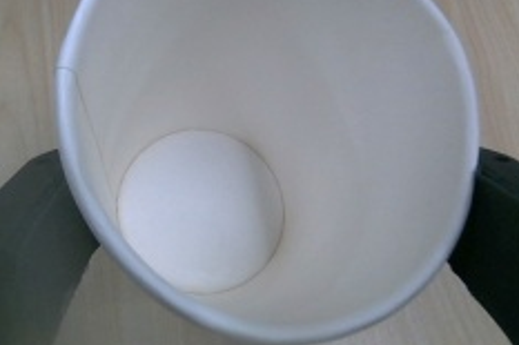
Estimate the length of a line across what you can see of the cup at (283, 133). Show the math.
True size ≈ 7.0 cm
Opposite edges: (66, 40), (467, 212)
Size in the image = sqrt((467 - 66)^2 + (212 - 40)^2) = 436 px
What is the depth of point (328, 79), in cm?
11.5
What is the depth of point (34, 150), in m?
0.174
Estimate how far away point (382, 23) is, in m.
0.095
